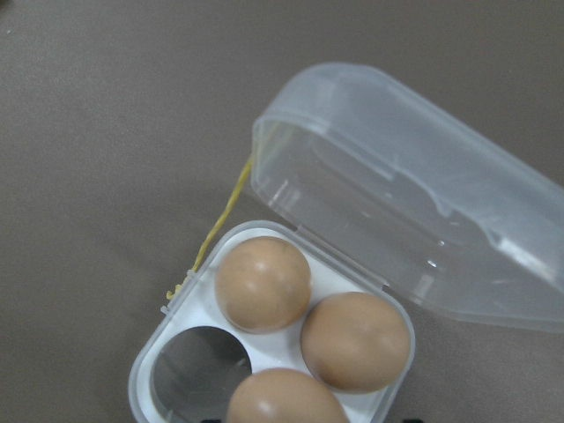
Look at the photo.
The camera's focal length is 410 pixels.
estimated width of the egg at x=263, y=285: 4.0 cm
